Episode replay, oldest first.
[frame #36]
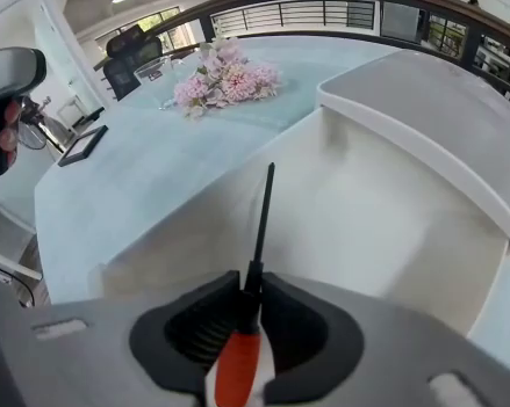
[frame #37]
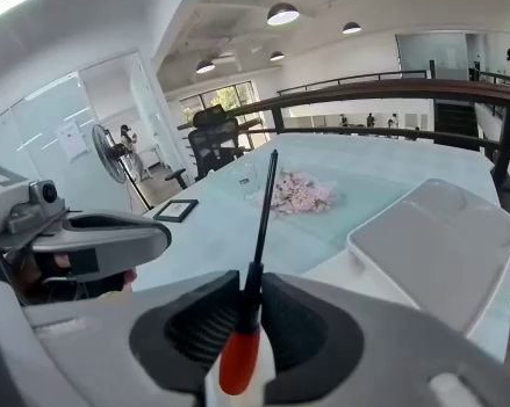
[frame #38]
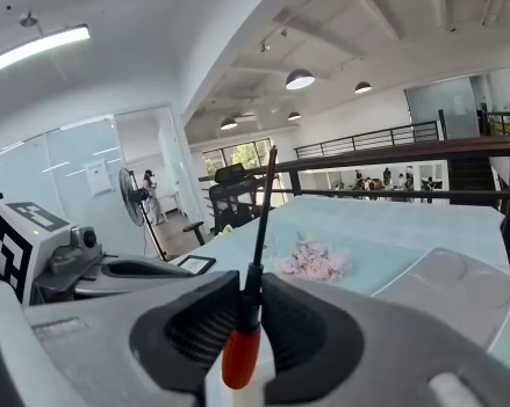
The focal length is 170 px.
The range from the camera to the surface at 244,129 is 5.583 metres.
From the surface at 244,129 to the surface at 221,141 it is 0.930 metres.
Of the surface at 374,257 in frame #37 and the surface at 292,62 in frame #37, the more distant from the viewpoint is the surface at 292,62 in frame #37.
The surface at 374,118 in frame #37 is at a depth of 4.006 metres.
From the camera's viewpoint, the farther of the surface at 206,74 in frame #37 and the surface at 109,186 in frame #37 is the surface at 206,74 in frame #37.
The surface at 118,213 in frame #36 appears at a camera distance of 0.212 metres.
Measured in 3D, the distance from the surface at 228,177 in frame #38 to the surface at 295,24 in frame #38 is 3.546 metres.
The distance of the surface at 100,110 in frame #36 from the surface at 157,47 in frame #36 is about 0.634 metres.
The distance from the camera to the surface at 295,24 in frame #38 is 2.433 metres.
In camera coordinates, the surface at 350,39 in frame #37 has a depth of 3.556 metres.
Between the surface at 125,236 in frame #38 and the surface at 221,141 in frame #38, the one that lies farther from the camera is the surface at 221,141 in frame #38.
